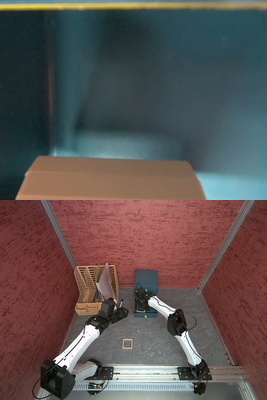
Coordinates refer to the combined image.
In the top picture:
The z-distance from the camera to the point at column 254, row 35 is 11.8 cm.
The estimated depth of the point at column 186, row 43 from the camera is 11.9 cm.
The distance separating the point at column 186, row 43 and the point at column 243, row 59 is roughly 3.4 cm.
In the real scene, the point at column 254, row 35 and the point at column 261, row 170 are separated by 7.6 cm, point to point.
The depth at the point at column 249, row 162 is 12.3 cm.
